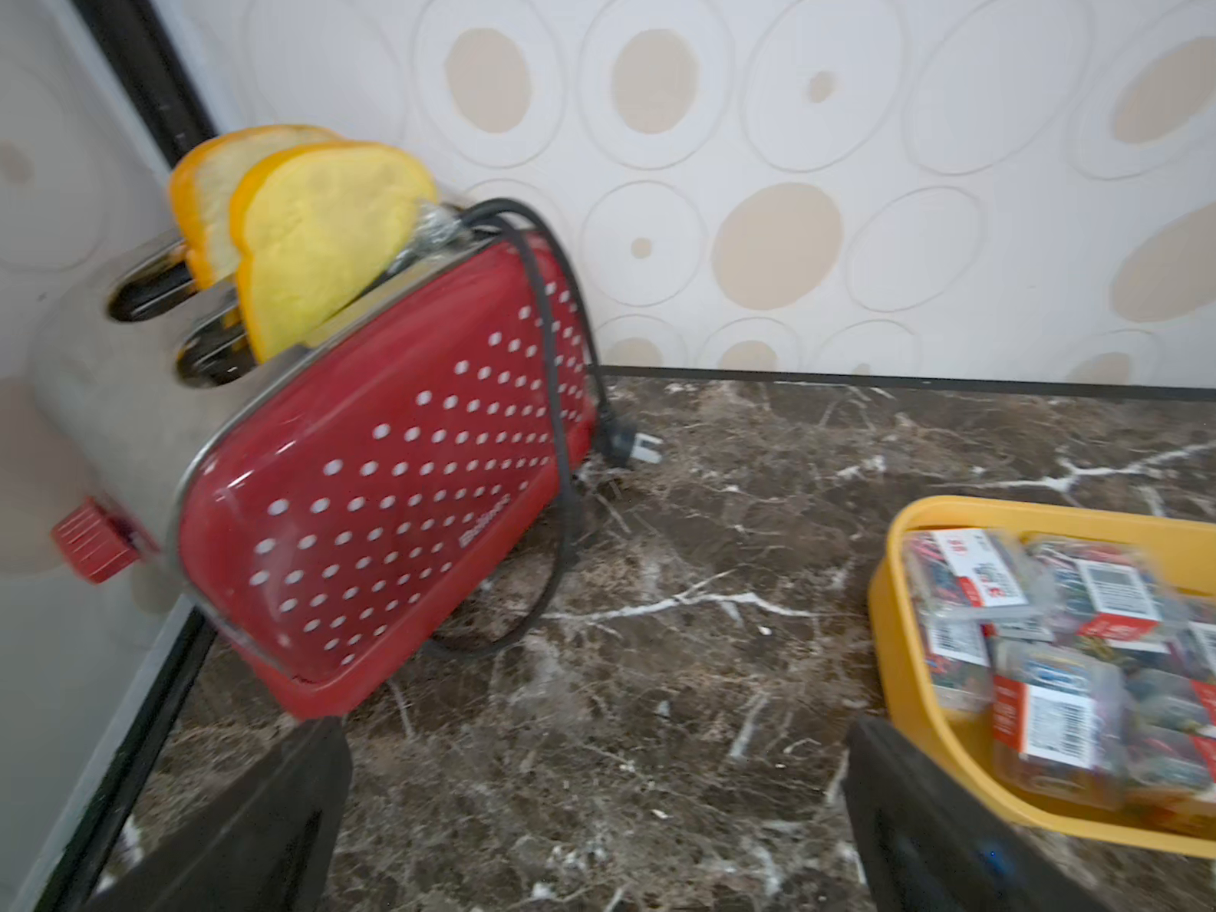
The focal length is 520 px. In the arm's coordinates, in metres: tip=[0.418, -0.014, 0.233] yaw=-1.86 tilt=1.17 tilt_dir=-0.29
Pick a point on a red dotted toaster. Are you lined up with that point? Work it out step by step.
Red dotted toaster: at (331, 482)
Where the gripper would land if it went straight down: (591, 854)
Error right in the image ≈ -0.108 m
Error up in the image ≈ 0.107 m
Image right, in the arm's axes = (cos(yaw), sin(yaw)) = (cos(-1.86), sin(-1.86)) = (-0.285, -0.958)
Image up, in the arm's axes = (-sin(yaw), cos(yaw)) = (0.958, -0.285)
Move = error right · image right + error up · image up = -0.108 · (-0.285, -0.958) + 0.107 · (0.958, -0.285) = (0.133, 0.073) m
New position = tip + move = (0.418, -0.014) + (0.133, 0.073) = (0.551, 0.059) m
Distance to move = √(0.133² + 0.073²) = 0.152 m
Lined up (within 0.02 m)? 0.152 ≥ 0.02, so no
